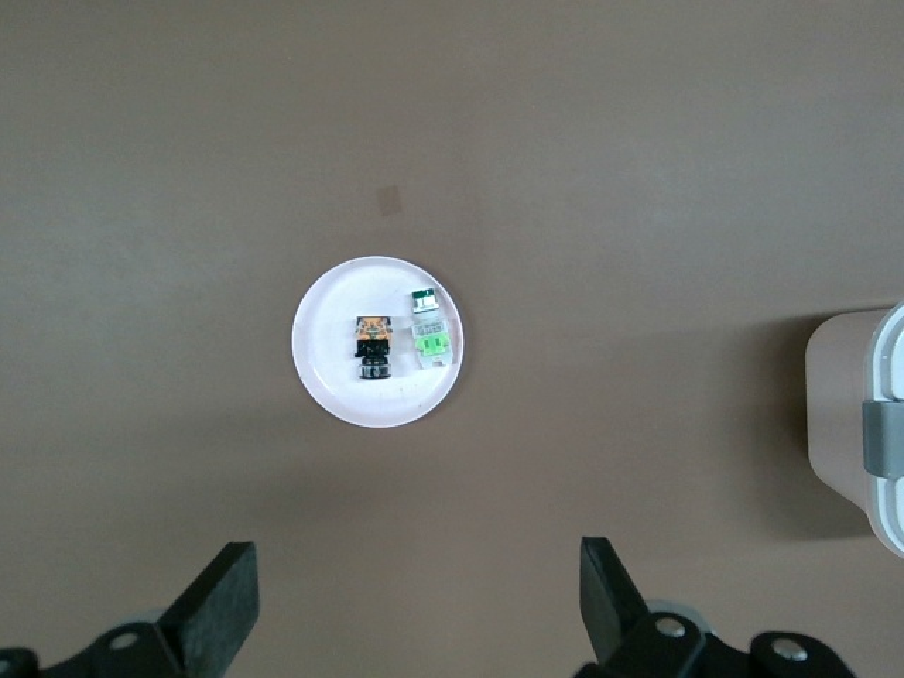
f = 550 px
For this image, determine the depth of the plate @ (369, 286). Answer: 59.7 cm.
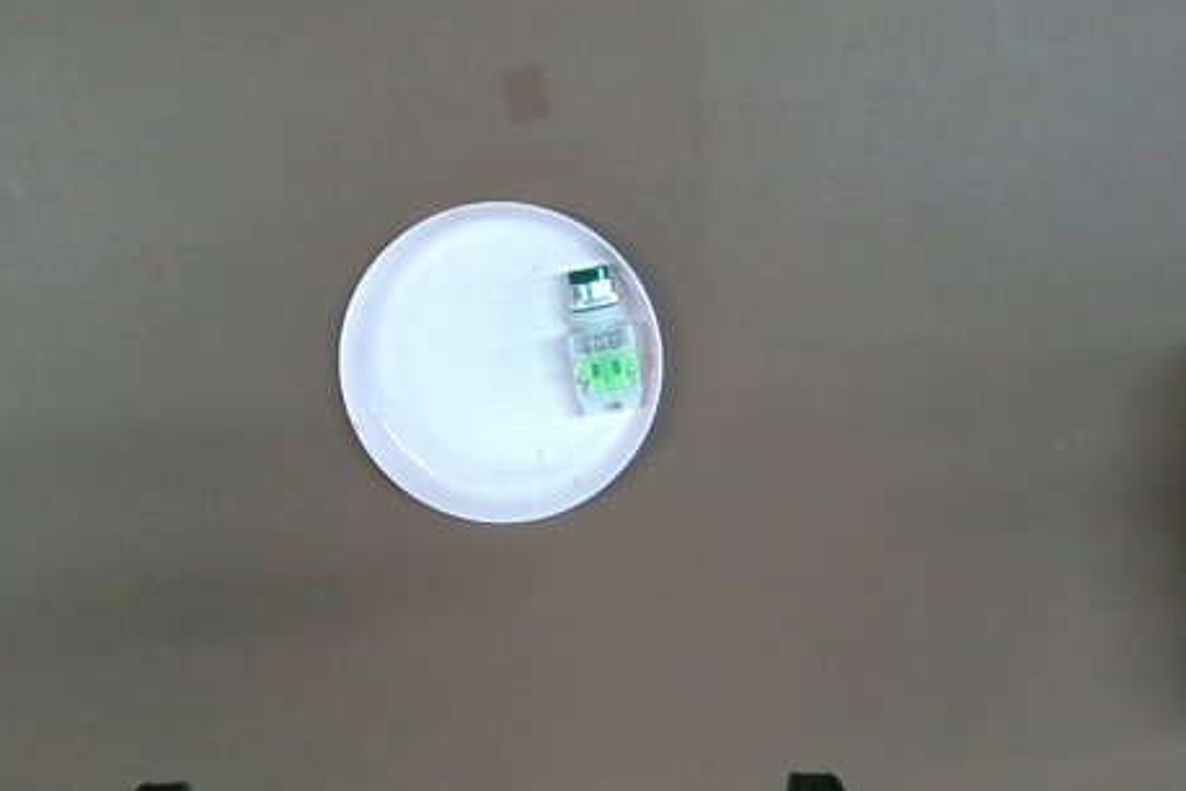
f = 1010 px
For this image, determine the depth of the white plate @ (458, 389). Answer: 59.1 cm.
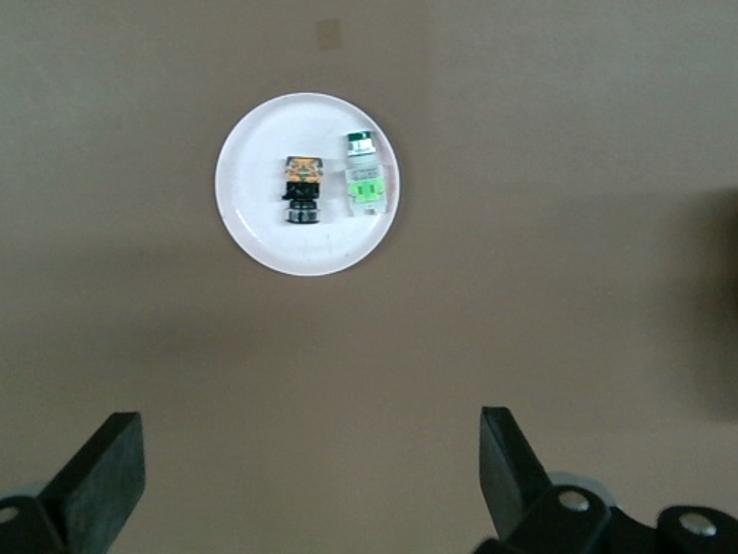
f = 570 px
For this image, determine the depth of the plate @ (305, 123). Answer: 58.1 cm.
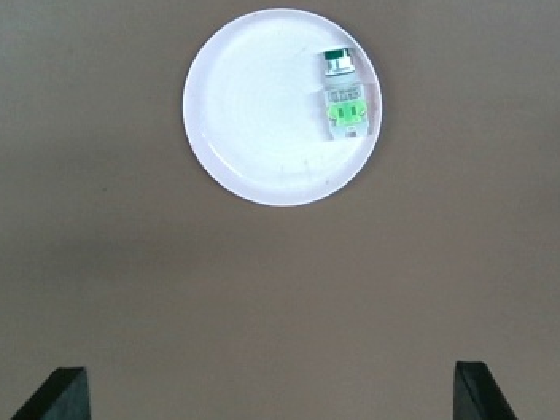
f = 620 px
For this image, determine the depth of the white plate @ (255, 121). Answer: 59.0 cm.
